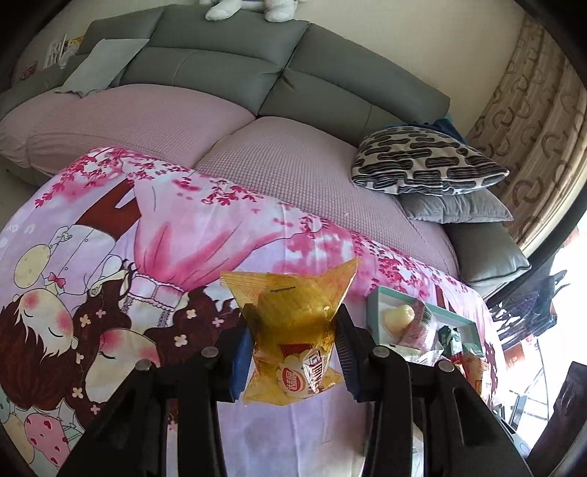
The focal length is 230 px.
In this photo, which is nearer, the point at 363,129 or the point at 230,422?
the point at 230,422

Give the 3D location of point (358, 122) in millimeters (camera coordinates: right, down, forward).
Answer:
(259, -511, 753)

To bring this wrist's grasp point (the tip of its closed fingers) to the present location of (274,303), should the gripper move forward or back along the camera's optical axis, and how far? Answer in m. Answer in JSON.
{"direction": "back", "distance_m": 0.031}

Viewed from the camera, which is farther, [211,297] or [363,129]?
[363,129]

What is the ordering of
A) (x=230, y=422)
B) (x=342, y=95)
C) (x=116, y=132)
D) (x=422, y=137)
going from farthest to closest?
(x=342, y=95), (x=422, y=137), (x=116, y=132), (x=230, y=422)

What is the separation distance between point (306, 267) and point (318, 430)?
20.6cm

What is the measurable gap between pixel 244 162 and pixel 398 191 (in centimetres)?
37.3

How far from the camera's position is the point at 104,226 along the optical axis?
7.98 inches

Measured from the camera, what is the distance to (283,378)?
104mm

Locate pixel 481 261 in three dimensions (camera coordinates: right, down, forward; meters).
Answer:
(0.551, 0.025, 0.485)

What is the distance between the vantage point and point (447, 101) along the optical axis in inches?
29.06

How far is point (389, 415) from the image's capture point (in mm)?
47

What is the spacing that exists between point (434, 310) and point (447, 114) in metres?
1.102

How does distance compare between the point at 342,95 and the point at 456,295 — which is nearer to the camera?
the point at 456,295

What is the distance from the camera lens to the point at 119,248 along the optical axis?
200 millimetres

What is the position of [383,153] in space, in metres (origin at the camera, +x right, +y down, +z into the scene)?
(0.234, -0.253, 0.504)

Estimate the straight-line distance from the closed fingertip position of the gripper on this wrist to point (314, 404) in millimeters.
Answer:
135

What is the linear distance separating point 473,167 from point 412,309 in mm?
400

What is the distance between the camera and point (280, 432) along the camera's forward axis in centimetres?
16.2

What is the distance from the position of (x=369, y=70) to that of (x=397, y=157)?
582 millimetres

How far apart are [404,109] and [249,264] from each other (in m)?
0.980

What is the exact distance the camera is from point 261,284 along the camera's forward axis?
0.345 ft

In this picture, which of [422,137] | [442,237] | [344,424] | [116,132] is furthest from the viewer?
[442,237]

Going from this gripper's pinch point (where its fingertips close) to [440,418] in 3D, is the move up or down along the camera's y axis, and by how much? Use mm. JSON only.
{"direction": "down", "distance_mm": 17}

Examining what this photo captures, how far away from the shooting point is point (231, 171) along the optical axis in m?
0.413

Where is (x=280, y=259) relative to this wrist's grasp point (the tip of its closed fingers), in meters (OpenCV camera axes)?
(-0.016, -0.025, 0.166)

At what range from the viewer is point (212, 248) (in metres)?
0.266
